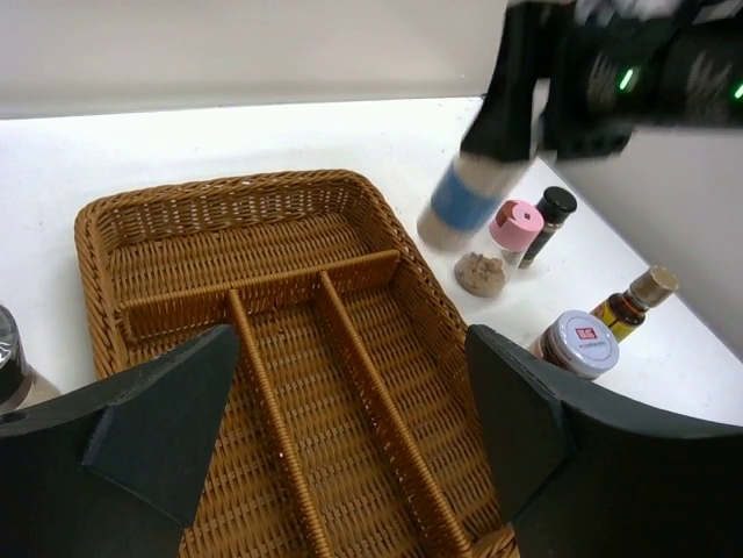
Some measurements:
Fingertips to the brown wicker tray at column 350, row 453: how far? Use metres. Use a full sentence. Measured from the fingertips, the brown wicker tray at column 350, row 453 is 0.252 m away.
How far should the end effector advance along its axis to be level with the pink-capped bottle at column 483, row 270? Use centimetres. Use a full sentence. Projected onto the approach axis, the distance from the fingertips to the pink-capped bottle at column 483, row 270 comes to 25.3 cm.
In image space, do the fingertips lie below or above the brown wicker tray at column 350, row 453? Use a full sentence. The fingertips appear above the brown wicker tray at column 350, row 453 in the image.
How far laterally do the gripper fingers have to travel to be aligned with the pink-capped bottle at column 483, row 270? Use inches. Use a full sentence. Compared with the fingertips, the pink-capped bottle at column 483, row 270 sits off to the side by 5.5 in right.
